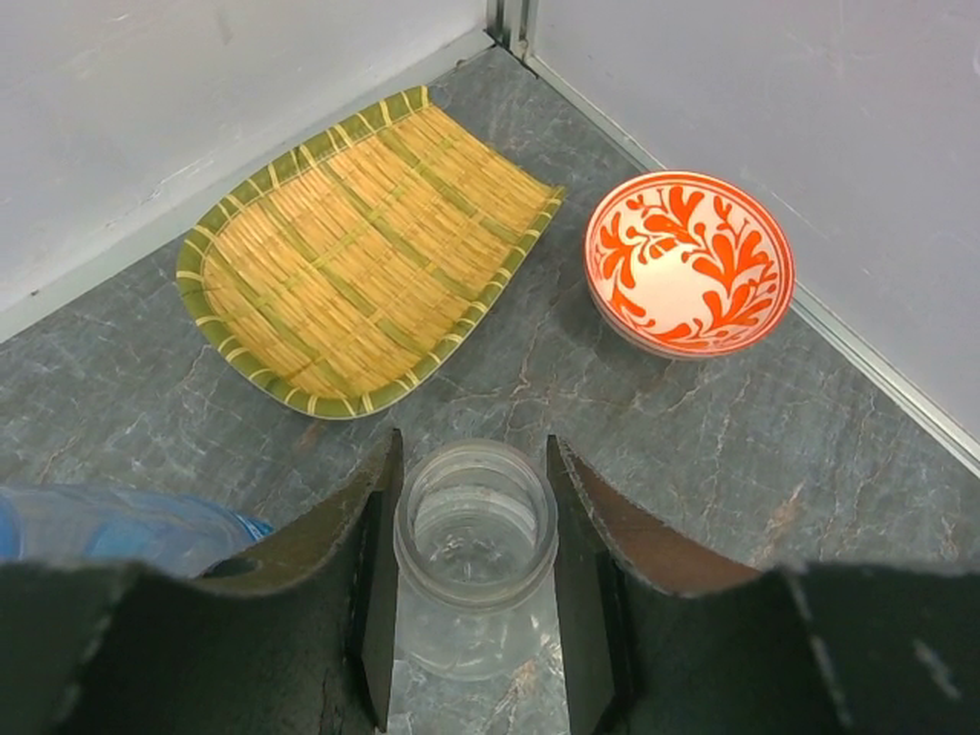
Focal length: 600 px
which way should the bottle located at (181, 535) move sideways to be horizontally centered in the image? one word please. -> right
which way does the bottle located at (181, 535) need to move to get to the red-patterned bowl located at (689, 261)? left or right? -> right
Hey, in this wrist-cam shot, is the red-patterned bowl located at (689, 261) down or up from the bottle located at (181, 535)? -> up
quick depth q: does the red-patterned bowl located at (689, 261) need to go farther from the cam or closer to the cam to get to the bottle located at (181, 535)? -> closer
